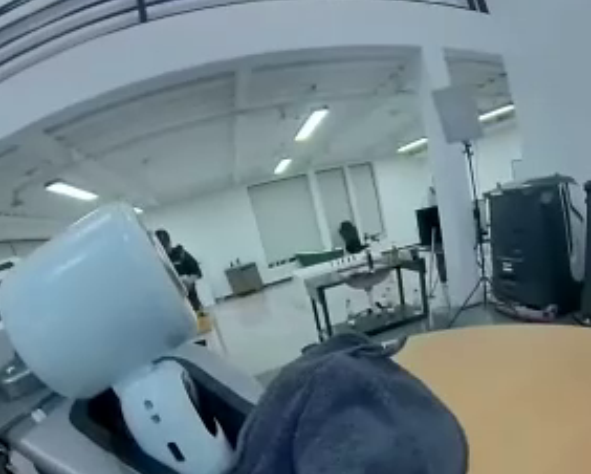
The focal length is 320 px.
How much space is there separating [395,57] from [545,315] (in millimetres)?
2323

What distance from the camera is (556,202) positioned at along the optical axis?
1.780 meters

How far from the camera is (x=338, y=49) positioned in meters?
2.298

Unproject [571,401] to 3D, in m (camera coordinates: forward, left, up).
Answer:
(0.297, -0.383, -0.200)

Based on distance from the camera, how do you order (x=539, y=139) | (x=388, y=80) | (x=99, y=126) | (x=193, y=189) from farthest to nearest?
(x=193, y=189) > (x=388, y=80) > (x=99, y=126) > (x=539, y=139)

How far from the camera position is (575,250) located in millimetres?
1771

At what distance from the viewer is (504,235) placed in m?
2.065

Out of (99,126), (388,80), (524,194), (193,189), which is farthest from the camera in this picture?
(193,189)

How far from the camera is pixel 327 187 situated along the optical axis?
523.7cm

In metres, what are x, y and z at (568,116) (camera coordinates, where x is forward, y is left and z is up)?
(1.984, -2.011, 1.079)

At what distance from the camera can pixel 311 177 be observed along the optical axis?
5240 millimetres

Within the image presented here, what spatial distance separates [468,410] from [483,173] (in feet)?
17.014

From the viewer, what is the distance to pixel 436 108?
77.76 inches

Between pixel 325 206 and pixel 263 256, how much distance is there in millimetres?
1291

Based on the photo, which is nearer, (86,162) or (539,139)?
(539,139)

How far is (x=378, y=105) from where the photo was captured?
4.183m

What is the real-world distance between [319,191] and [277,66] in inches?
103.26

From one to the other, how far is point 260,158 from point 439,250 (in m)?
3.065

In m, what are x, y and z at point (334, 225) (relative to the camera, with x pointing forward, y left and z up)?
(5.218, -0.623, 0.198)

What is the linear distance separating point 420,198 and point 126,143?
429.5cm

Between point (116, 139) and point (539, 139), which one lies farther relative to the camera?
point (116, 139)

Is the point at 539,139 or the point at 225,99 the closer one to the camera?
the point at 539,139

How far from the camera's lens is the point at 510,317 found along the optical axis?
1.957m
